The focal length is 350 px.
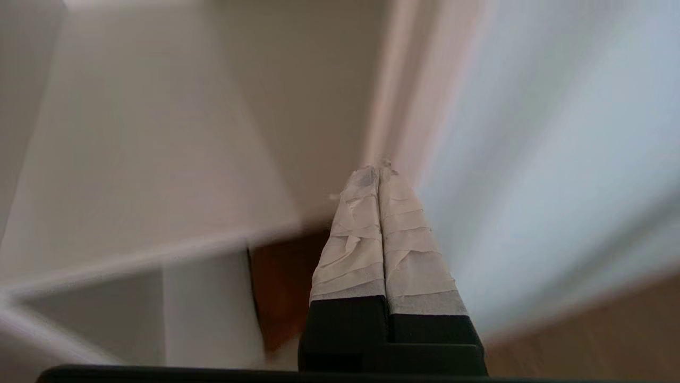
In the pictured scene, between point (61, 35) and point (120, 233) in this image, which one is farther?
point (61, 35)

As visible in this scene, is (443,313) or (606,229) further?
(606,229)

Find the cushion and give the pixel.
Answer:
[281,282]

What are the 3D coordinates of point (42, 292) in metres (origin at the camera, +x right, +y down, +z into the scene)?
(-0.261, 0.085, 0.301)

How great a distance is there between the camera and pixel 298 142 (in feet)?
1.270

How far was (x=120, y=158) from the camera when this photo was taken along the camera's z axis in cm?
35.6

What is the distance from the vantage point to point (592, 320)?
34.05 inches

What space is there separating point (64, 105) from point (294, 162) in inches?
10.31

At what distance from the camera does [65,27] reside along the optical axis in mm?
429

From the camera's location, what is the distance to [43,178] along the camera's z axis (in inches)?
12.69

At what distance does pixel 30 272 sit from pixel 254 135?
231mm

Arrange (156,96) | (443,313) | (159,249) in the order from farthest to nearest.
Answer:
(156,96), (159,249), (443,313)

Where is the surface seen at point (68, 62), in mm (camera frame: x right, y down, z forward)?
(-325, -160, 411)

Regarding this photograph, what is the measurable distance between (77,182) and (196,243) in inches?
5.46

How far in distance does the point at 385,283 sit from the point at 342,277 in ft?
0.036

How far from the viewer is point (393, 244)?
9.4 centimetres

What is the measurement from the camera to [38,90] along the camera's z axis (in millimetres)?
350

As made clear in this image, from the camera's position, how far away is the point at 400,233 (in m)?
0.097
